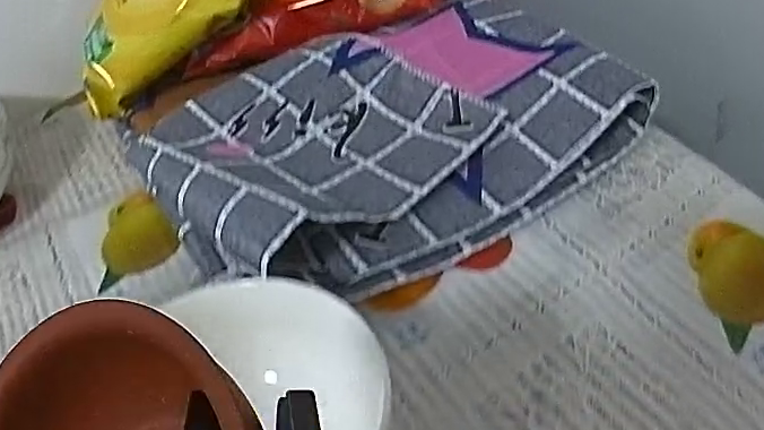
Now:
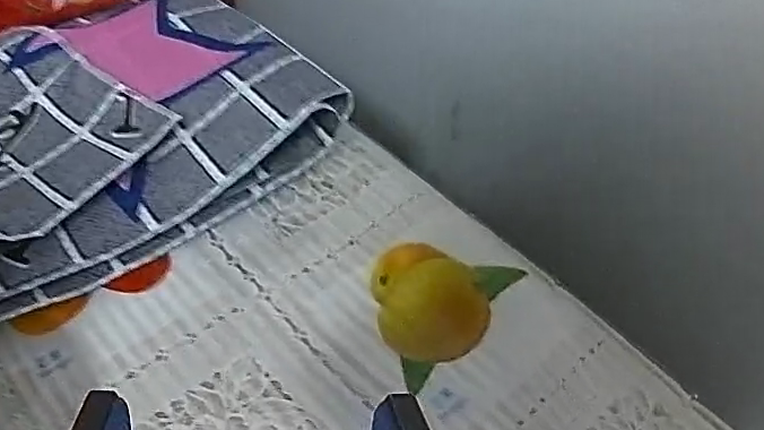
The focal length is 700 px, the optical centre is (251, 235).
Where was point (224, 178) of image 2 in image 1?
[557, 164]
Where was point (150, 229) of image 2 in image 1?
[494, 212]
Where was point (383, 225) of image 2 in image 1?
[691, 206]
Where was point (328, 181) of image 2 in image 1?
[639, 169]
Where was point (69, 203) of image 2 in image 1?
[418, 189]
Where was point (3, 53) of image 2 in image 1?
[325, 58]
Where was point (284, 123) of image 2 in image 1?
[606, 113]
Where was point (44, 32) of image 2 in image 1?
[360, 38]
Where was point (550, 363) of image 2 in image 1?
out of view
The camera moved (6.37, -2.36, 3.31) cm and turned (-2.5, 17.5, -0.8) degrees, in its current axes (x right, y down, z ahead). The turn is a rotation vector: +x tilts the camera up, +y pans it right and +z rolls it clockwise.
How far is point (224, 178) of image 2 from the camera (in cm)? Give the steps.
Same point in image 1: (557, 164)
Lens distortion: too large to triangulate
Depth: about 33.1 cm
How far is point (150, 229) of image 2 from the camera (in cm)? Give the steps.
Same point in image 1: (494, 212)
Lens distortion: too large to triangulate
Depth: about 32.7 cm
